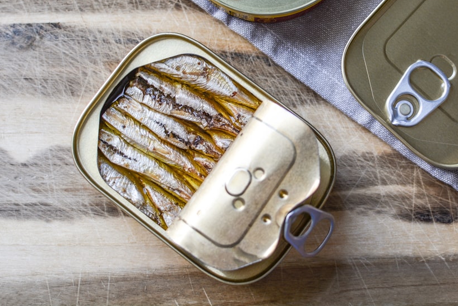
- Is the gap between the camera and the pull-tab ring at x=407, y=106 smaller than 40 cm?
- Yes
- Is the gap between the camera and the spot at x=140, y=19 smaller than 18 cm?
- No
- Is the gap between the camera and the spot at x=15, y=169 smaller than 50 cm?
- Yes
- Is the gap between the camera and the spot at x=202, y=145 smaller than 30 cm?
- Yes
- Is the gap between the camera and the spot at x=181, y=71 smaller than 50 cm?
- Yes
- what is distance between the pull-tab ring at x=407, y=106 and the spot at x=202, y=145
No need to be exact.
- 9 cm
